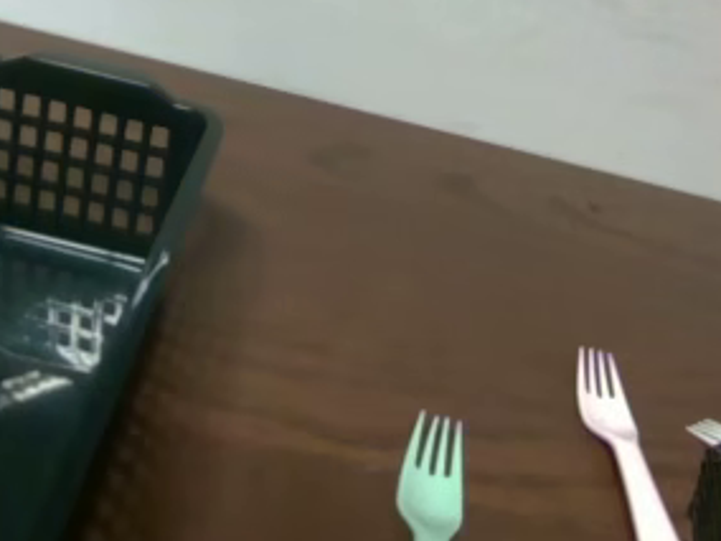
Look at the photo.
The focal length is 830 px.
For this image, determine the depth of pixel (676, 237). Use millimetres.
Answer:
about 565 mm
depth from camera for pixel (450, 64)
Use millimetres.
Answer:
about 567 mm
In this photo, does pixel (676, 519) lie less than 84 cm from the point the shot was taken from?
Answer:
yes
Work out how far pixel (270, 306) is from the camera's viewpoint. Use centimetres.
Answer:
about 40.0 cm
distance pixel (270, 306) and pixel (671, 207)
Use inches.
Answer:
about 13.3 in
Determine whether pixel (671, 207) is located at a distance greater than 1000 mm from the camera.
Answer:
no
